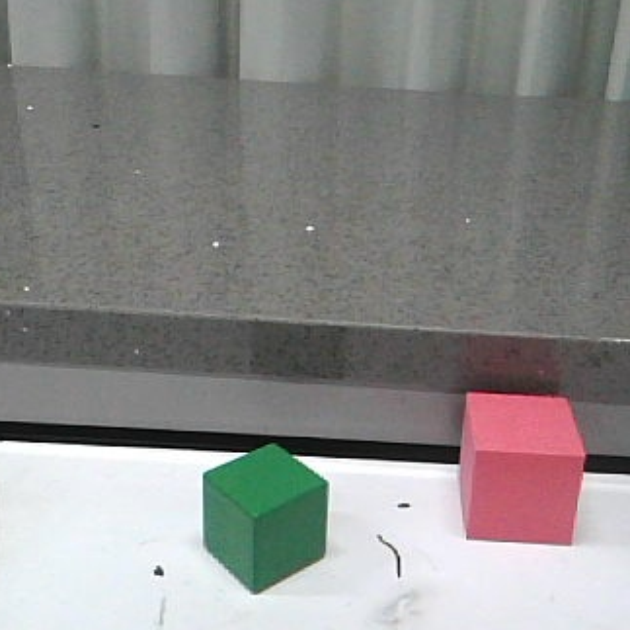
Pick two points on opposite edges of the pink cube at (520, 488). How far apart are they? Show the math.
Actual size ≈ 8.0 cm
Opposite edges: (518, 541), (525, 397)
Size in pixels = √((525 − 518)² + (541 − 397)²) = 144 px
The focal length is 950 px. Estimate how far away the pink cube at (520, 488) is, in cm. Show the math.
Distance from the camera = focal length × actual size ÷ size in pixels = 950 × 8.0 ÷ 144 = 52.8 cm
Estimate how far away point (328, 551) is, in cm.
52.0
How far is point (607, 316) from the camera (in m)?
0.591
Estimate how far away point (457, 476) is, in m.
0.586
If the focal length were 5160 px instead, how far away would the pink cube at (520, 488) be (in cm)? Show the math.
Distance from the camera = focal length × actual size ÷ size in pixels = 5160 × 8.0 ÷ 144 = 286.7 cm
